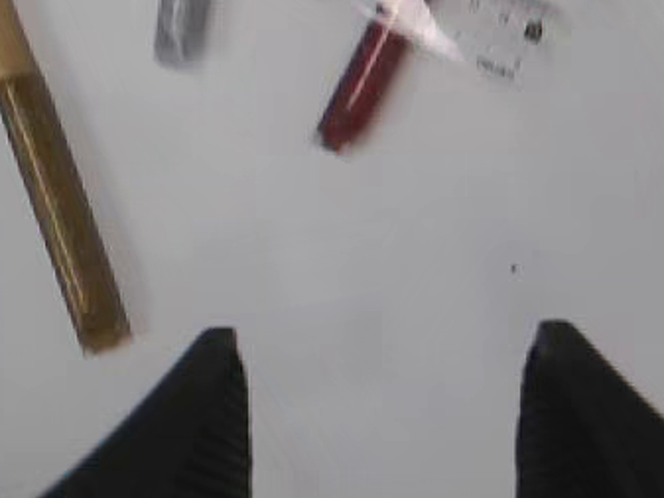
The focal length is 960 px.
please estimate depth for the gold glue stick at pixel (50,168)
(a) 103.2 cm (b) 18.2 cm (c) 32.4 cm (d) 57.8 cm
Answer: c
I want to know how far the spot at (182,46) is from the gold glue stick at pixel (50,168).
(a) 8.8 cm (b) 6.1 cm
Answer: b
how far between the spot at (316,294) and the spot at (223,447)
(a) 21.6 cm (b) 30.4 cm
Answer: a
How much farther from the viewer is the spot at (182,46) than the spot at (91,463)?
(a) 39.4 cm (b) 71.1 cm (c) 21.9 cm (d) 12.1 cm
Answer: c
